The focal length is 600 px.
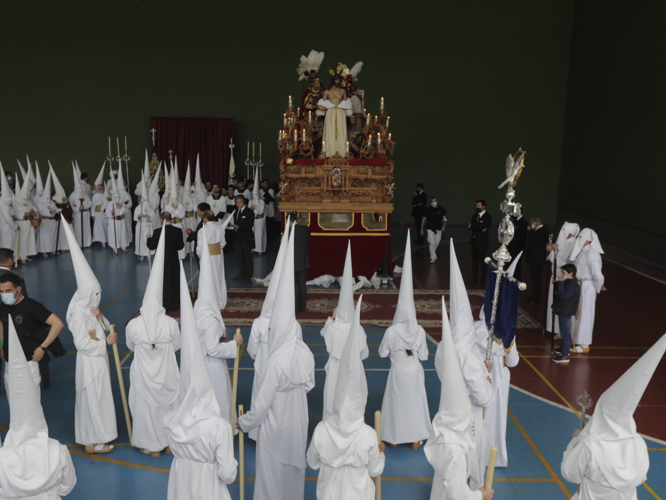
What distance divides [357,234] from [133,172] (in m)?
11.1

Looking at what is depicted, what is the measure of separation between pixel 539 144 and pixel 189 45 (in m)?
12.3

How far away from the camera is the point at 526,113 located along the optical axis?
798 inches

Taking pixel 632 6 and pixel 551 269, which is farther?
pixel 632 6

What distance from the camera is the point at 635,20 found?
52.8 feet

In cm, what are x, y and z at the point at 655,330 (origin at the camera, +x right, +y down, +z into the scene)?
(528, 131, 976)

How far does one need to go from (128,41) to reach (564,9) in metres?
14.4

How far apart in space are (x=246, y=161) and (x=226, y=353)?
1253 centimetres

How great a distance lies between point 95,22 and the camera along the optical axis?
19.3 metres

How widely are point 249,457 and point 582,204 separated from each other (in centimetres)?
1625

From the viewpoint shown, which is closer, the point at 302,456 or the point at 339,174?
the point at 302,456

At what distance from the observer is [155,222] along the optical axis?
594 inches

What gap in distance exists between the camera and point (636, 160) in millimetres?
16076

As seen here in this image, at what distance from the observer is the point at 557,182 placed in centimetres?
2094

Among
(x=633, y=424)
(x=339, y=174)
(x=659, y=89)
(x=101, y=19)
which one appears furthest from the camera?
(x=101, y=19)

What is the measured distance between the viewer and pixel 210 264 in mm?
5696

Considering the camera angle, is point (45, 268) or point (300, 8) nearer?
point (45, 268)

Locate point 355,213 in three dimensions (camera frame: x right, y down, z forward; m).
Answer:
(0.46, -0.75, 12.17)

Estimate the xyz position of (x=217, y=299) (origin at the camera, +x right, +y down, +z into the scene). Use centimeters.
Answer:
(-116, 49, 595)

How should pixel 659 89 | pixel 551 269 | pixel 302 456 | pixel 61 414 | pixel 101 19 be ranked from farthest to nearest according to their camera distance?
pixel 101 19
pixel 659 89
pixel 551 269
pixel 61 414
pixel 302 456

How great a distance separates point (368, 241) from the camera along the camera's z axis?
480 inches

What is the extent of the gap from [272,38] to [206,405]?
1770cm

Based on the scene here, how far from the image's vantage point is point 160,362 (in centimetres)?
566
